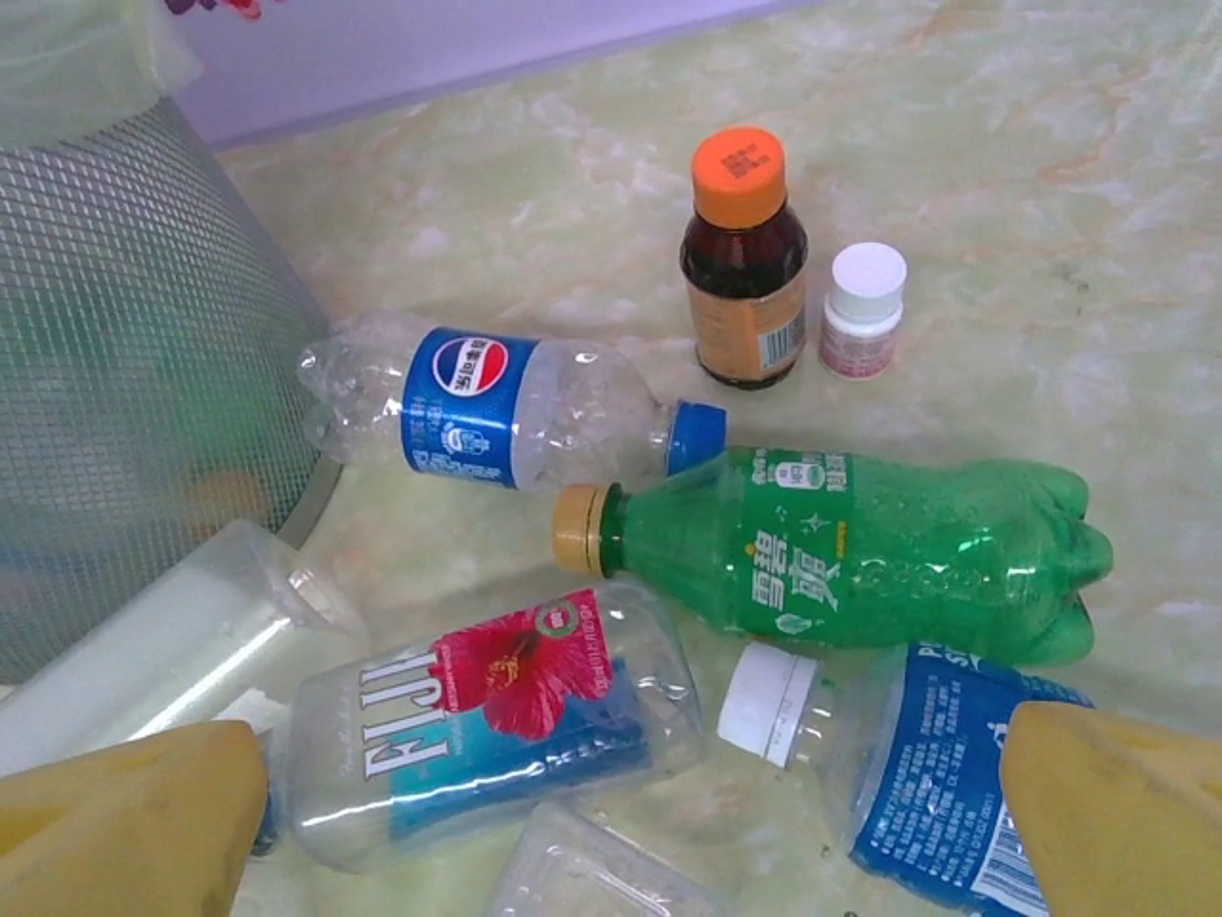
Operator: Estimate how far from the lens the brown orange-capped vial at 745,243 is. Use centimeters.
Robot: 23.9 cm
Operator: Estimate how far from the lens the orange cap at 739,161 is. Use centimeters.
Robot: 22.7 cm
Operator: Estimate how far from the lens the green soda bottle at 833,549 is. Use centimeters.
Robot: 20.6 cm
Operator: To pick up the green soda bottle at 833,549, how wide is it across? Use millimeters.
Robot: 56 mm
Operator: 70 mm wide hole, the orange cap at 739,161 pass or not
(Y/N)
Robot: Y
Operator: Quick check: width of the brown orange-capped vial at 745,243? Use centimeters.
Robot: 4.2 cm
